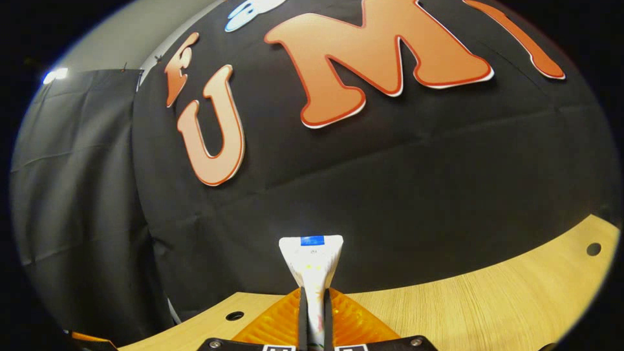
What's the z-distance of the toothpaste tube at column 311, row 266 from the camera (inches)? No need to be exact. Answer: ~5 inches
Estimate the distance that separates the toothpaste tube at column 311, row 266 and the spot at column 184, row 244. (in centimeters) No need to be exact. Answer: ~62 centimeters
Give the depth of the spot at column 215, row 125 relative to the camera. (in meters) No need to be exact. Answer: ~0.46 meters
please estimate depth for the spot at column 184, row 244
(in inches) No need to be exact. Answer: ~22 inches
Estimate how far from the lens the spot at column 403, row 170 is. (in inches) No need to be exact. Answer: ~11 inches
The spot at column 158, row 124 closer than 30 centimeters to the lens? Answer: no
